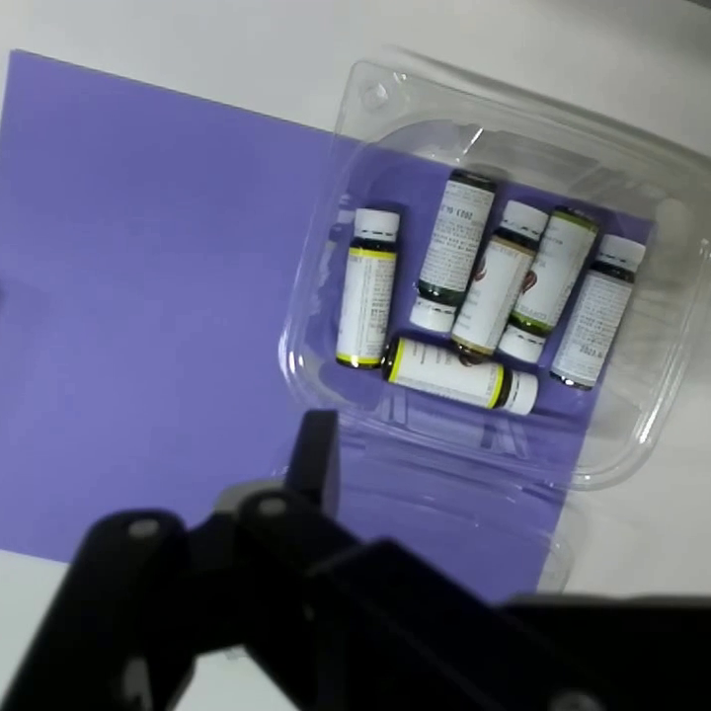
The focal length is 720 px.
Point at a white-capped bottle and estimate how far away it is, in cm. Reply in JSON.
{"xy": [579, 361], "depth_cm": 36.9}
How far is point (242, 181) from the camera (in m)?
0.367
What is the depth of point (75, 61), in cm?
35.1
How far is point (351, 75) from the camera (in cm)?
35.9
